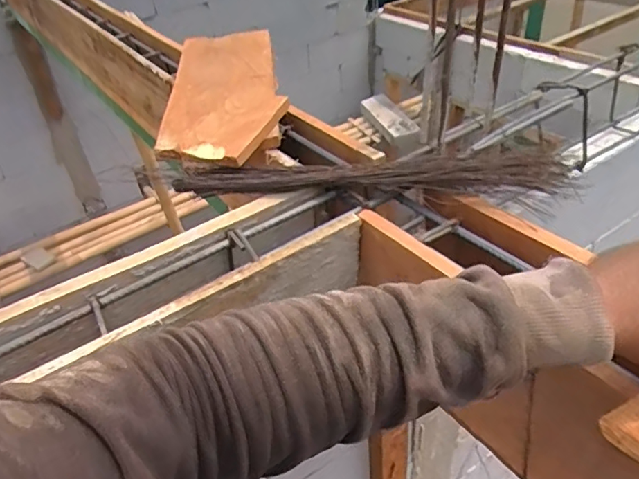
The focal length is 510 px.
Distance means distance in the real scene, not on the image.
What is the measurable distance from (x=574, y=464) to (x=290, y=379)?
0.959 feet

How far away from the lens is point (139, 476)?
0.24 metres

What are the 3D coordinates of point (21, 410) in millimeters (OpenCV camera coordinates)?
(-141, 81, 235)

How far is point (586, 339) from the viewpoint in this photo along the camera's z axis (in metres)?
0.31

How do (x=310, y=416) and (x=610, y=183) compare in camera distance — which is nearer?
(x=310, y=416)

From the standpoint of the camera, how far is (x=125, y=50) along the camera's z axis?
1.06m

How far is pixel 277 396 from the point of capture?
0.30 meters

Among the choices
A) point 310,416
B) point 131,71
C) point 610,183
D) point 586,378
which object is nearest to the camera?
point 310,416

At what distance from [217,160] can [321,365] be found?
1.323 ft

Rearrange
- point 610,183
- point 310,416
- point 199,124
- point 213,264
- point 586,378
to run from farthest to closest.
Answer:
1. point 610,183
2. point 199,124
3. point 213,264
4. point 586,378
5. point 310,416

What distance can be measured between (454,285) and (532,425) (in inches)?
8.46

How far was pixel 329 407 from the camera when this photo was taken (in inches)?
12.17

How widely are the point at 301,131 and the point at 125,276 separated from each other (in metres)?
0.39

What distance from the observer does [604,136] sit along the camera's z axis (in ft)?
3.12

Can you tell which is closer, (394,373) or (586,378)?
(394,373)

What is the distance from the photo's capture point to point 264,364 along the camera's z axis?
0.984ft

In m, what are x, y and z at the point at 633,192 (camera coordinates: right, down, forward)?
(0.631, -0.096, 1.086)

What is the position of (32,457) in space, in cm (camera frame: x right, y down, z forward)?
(-12.5, 9.5, 21.6)

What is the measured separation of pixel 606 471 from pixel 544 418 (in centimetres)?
5.5

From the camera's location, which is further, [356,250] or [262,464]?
[356,250]

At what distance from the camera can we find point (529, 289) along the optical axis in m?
0.32

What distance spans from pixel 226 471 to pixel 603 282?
25.4cm

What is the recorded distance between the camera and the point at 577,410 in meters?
0.42
